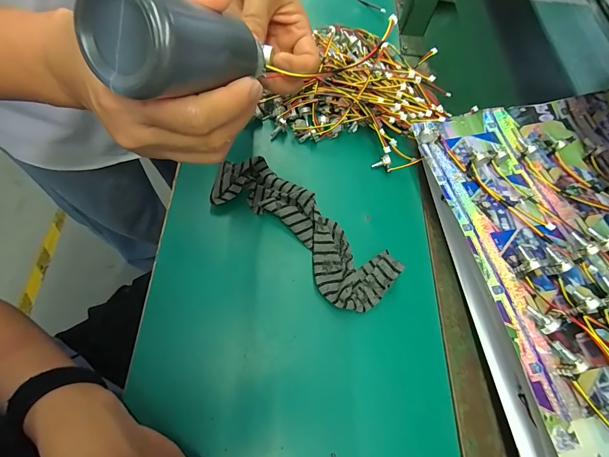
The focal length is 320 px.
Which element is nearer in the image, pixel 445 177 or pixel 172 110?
pixel 172 110

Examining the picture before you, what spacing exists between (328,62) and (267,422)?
416 mm

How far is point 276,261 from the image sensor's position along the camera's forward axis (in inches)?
13.84

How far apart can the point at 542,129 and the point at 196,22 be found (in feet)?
1.36

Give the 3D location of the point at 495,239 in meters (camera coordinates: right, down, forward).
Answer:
(0.189, 0.011, 0.312)

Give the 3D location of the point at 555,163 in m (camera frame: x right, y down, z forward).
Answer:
(0.284, -0.074, 0.359)

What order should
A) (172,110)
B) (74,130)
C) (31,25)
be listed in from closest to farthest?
(172,110) → (31,25) → (74,130)

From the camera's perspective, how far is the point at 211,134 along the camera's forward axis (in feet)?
0.55

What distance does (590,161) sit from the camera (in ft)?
1.17

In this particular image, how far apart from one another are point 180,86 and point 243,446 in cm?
28.3

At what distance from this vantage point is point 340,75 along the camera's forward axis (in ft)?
1.32

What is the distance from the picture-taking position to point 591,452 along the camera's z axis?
230 millimetres

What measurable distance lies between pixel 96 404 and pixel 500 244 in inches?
14.84

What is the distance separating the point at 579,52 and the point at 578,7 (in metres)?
0.14

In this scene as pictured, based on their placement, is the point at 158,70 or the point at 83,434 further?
the point at 83,434

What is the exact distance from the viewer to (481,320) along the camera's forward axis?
0.31 metres

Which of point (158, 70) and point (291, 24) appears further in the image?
point (291, 24)

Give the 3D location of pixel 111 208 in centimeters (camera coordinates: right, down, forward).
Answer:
(-39.0, -4.1, 63.9)

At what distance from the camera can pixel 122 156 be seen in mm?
532

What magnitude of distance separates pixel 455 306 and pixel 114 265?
1108 mm

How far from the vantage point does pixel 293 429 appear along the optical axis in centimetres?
28.0

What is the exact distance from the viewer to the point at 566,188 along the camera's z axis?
33.9cm

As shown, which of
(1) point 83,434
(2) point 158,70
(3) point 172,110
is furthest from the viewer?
(1) point 83,434
